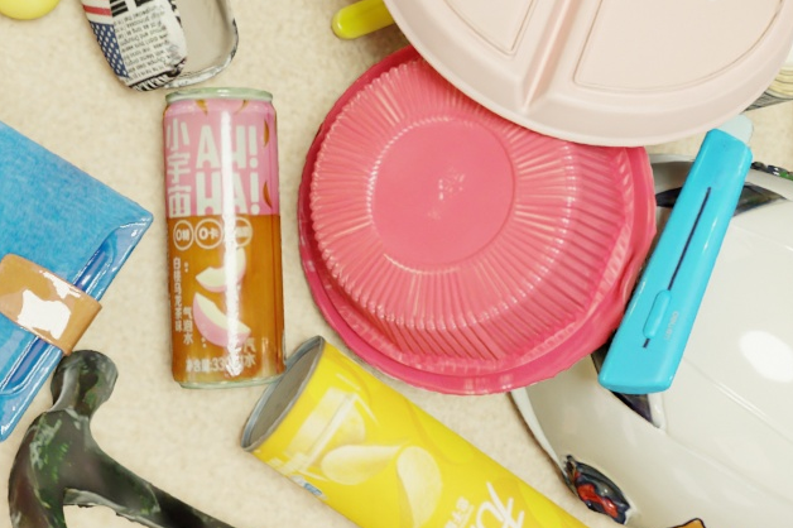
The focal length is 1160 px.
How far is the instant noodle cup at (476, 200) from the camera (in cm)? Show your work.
Edges: (303, 171), (623, 313)
Real size across the line of sight: about 17.4 cm
Apparent size = sqrt((623 - 303)^2 + (313 - 171)^2) = 350 px
Depth = focal length * real size / apparent size = 1160 * 17.4 / 350 = 57.7 cm
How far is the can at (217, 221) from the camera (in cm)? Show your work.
Edges: (218, 89), (228, 386)
Real size across the line of sight: about 15.1 cm
Apparent size = sqrt((228 - 218)^2 + (386 - 89)^2) = 297 px
Depth = focal length * real size / apparent size = 1160 * 15.1 / 297 = 59.0 cm
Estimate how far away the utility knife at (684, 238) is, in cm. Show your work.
Edges: (746, 117), (627, 393)
Real size across the line of sight: about 14.7 cm
Apparent size = sqrt((746 - 627)^2 + (393 - 117)^2) = 301 px
Depth = focal length * real size / apparent size = 1160 * 14.7 / 301 = 56.7 cm
